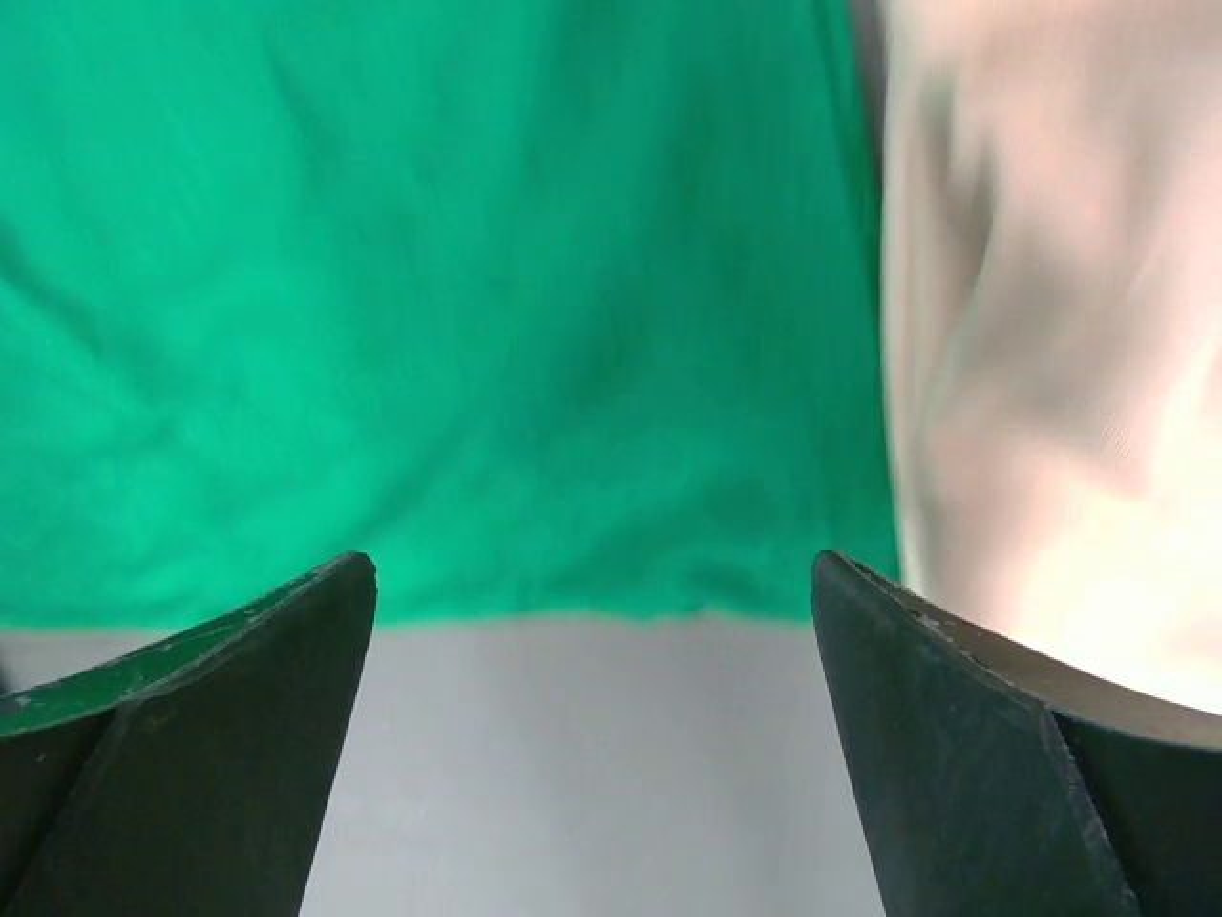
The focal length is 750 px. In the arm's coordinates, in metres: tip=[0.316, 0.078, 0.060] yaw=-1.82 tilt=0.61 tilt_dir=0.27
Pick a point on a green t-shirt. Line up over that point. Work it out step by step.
Green t-shirt: pixel (485, 295)
Spot straight below the gripper: (651, 489)
Gap right in the image: about -0.043 m
Gap up in the image: about 0.046 m
Image right, in the arm's axes = (cos(yaw), sin(yaw)) = (cos(-1.82), sin(-1.82)) = (-0.247, -0.969)
Image up, in the arm's axes = (-sin(yaw), cos(yaw)) = (0.969, -0.247)
Move = gap right * image right + gap up * image up = -0.043 * (-0.247, -0.969) + 0.046 * (0.969, -0.247) = (0.055, 0.030) m
Target = tip + move = (0.316, 0.078) + (0.055, 0.030) = (0.371, 0.108) m
Length of the move = sqrt(0.055^2 + 0.030^2) = 0.063 m
Already lined up (within 0.02 m)? 0.063 >= 0.02, so no
